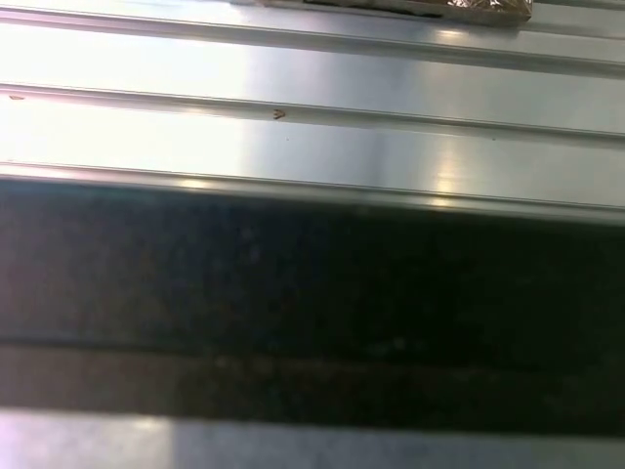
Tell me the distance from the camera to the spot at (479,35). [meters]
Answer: 0.207
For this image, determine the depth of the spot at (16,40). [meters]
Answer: 0.194
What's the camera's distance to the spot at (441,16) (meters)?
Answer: 0.204
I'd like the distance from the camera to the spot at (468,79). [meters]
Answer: 0.205
